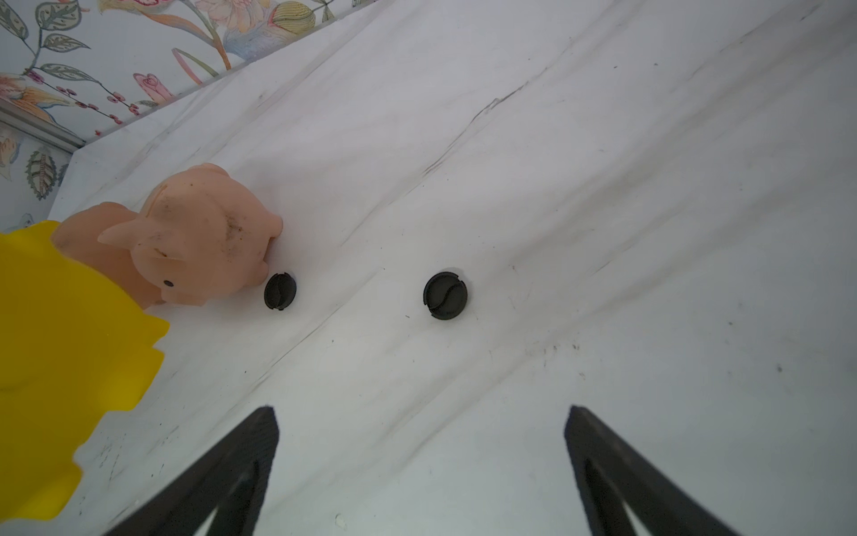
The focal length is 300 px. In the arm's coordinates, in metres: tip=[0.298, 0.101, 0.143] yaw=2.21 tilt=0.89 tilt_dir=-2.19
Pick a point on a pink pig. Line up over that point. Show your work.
Pink pig: pixel (203, 228)
Going straight down, the gripper lands at: (485, 402)
Offset right in the image ≈ -0.210 m
Offset up in the image ≈ 0.121 m
Image right, in the arm's axes = (cos(yaw), sin(yaw)) = (cos(2.21), sin(2.21)) = (-0.597, 0.803)
Image up, in the arm's axes = (-sin(yaw), cos(yaw)) = (-0.803, -0.597)
Move = offset right · image right + offset up · image up = -0.210 · (-0.597, 0.803) + 0.121 · (-0.803, -0.597) = (0.028, -0.241) m
Target = tip + move = (0.298, 0.101) + (0.028, -0.241) = (0.326, -0.140) m
Distance to move = √(0.028² + (-0.241)²) = 0.243 m
Lined up before moving (within 0.02 m)? 0.243 ≥ 0.02, so no
